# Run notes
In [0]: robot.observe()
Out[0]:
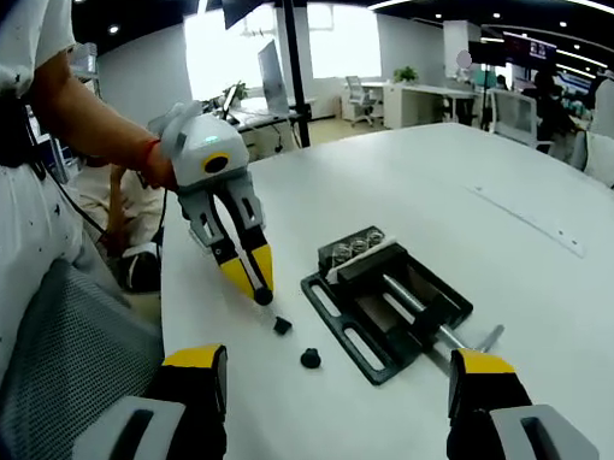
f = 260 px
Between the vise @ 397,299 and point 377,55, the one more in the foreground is the vise @ 397,299.
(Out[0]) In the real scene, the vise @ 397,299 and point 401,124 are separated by 12 ft, point to point.
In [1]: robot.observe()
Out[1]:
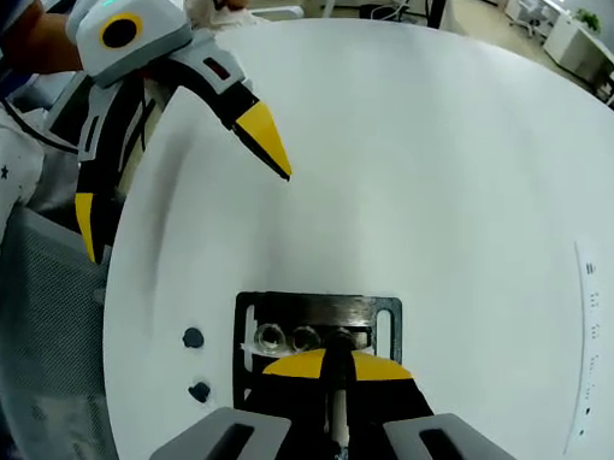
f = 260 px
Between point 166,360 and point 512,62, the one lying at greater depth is point 512,62.
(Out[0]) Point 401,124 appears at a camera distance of 11 ft.
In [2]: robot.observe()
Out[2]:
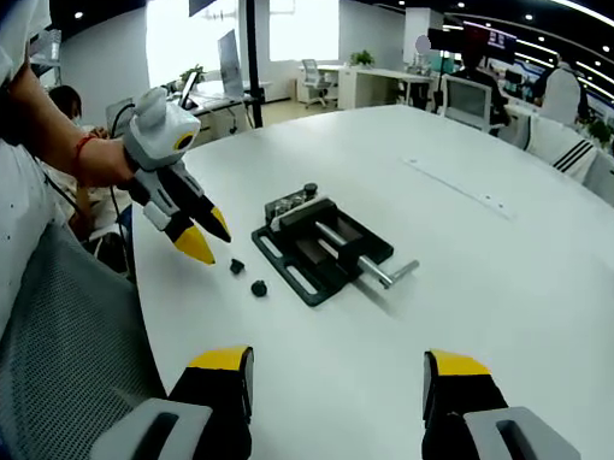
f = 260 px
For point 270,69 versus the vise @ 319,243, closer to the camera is the vise @ 319,243.
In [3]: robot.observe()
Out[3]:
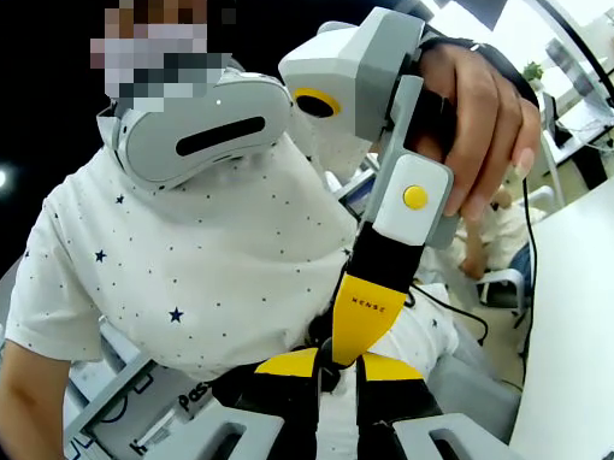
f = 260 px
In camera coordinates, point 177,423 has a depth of 3 ft.
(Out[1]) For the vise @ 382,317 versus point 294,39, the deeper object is point 294,39.
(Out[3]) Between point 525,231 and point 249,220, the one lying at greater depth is point 525,231.
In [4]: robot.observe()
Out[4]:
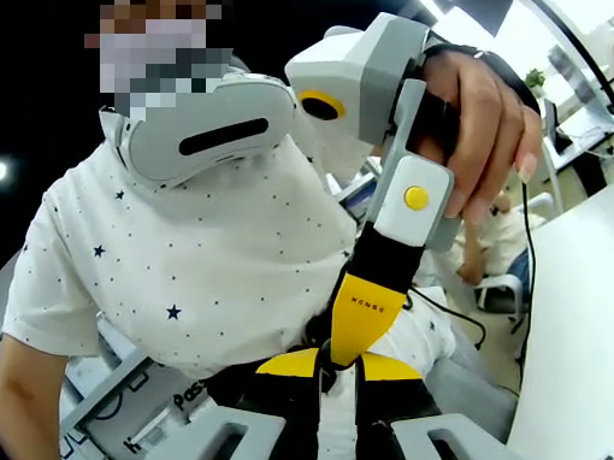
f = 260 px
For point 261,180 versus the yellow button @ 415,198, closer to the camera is the yellow button @ 415,198.
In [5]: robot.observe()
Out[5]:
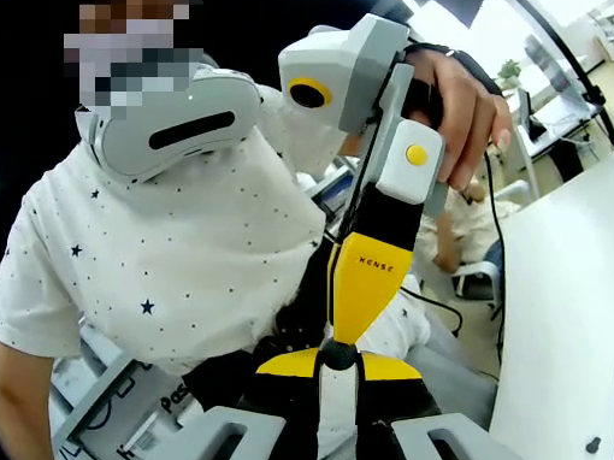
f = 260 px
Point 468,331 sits 4 ft from the camera.
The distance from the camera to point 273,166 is 1 ft.
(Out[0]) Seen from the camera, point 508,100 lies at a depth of 4 ft.
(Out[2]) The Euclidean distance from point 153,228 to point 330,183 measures 1 ft.
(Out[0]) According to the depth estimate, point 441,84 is 15 ft from the camera.
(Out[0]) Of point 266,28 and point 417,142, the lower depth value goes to point 417,142.
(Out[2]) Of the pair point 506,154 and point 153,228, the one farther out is point 506,154.
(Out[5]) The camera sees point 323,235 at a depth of 1 ft.
